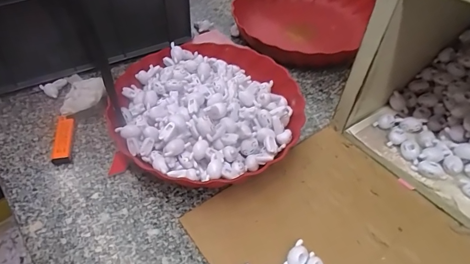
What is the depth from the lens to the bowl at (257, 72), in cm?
46.9
